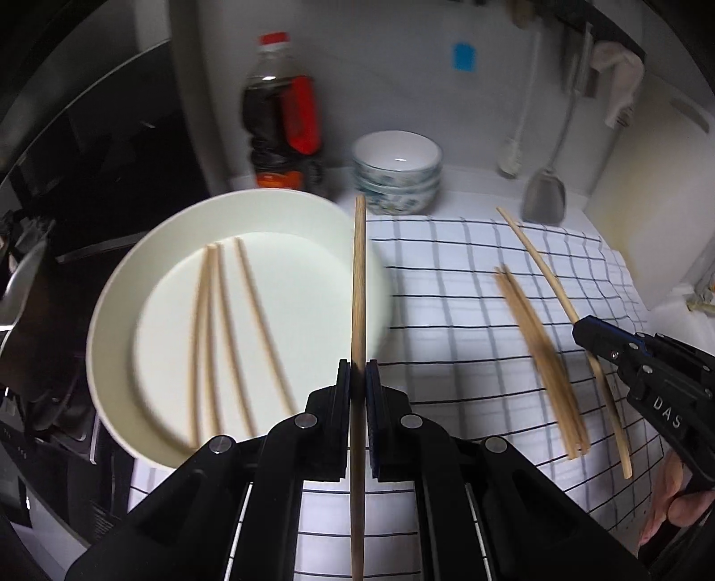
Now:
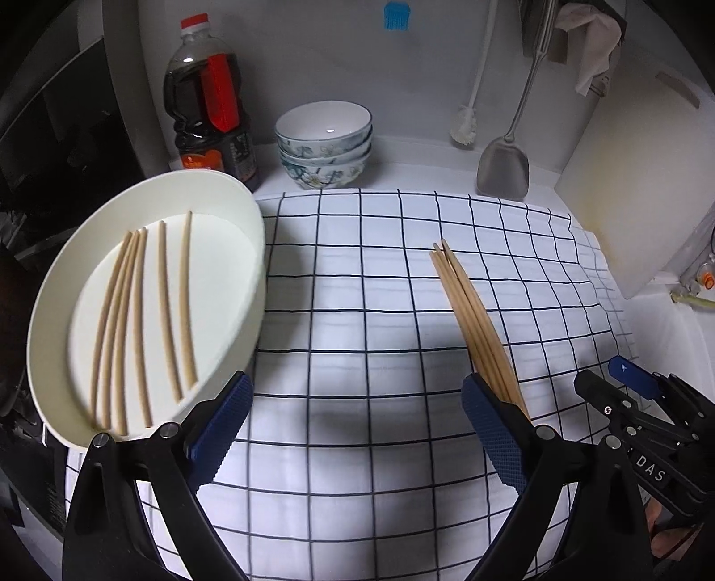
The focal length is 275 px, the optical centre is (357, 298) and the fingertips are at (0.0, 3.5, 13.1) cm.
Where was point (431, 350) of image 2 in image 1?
[504, 359]
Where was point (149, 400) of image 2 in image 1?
[252, 414]
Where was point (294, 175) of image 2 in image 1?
[371, 201]
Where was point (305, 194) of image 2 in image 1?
[382, 219]
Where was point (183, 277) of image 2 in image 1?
[270, 294]
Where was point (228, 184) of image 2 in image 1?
[322, 207]
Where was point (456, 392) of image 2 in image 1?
[525, 393]
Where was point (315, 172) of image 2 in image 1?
[393, 199]
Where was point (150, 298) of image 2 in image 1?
[239, 313]
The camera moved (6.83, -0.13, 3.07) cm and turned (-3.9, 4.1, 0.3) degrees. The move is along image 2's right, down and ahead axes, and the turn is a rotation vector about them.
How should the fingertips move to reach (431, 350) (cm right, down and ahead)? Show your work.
Match in image 1: (504, 359)
Lens distortion: too large to triangulate
Depth ≈ 23.2 cm
Right of the camera ≈ 6.5 cm
Down from the camera ≈ 4.6 cm
Offset = (right, down, depth) − fingertips = (6.5, 4.6, 23.2) − (0.0, 3.5, 13.1) = (6.5, 1.1, 10.1) cm
Between the fingers? no
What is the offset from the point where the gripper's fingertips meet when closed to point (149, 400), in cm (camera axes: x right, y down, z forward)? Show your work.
Match in image 1: (252, 414)
Lens distortion: too large to triangulate
Depth ≈ 16.2 cm
Right of the camera ≈ -16.7 cm
Down from the camera ≈ 8.1 cm
Offset = (right, down, depth) − fingertips = (-16.7, 8.1, 16.2) − (0.0, 3.5, 13.1) = (-16.7, 4.6, 3.1) cm
Between the fingers? no
